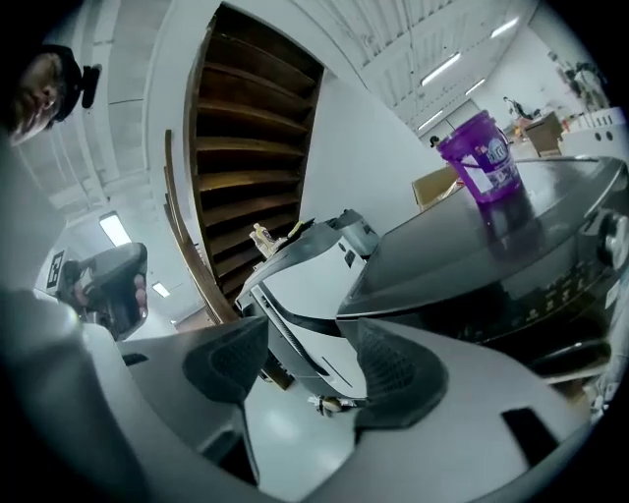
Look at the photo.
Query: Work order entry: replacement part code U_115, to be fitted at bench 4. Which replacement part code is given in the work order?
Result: The replacement part code is U_115.
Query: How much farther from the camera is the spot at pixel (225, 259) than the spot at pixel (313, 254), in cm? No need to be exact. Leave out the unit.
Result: 84
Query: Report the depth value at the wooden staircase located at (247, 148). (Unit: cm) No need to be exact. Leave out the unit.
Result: 99
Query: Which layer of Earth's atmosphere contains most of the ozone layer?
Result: The stratosphere
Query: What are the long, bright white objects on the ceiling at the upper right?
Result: They are ceiling light fixtures.
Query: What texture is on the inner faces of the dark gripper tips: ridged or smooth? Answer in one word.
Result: Ridged
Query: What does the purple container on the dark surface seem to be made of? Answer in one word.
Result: Plastic
